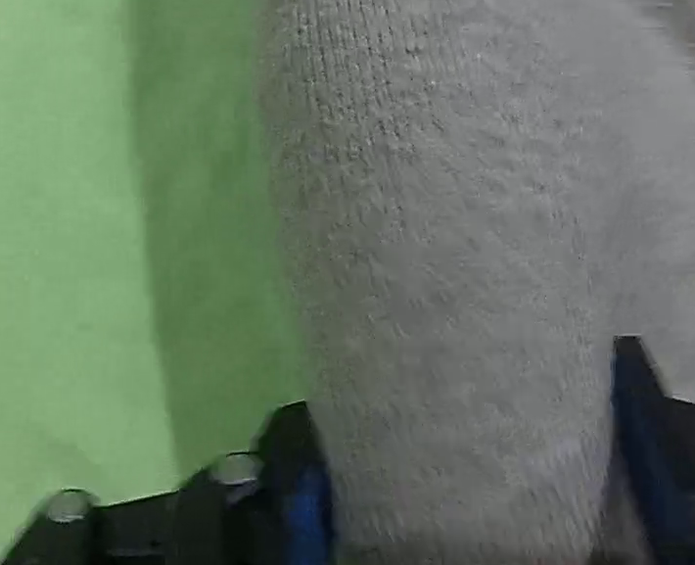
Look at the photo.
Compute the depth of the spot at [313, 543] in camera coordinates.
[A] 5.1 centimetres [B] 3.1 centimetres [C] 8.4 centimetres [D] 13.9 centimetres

[C]

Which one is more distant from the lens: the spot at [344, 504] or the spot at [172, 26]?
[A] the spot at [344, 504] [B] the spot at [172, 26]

[B]

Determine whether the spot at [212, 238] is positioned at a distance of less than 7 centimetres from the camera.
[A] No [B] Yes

[A]

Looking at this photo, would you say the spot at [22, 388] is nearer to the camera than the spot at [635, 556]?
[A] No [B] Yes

[A]

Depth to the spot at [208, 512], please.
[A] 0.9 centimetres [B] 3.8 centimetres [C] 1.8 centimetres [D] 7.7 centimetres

[D]

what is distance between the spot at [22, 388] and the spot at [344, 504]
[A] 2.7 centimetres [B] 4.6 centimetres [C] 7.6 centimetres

[C]

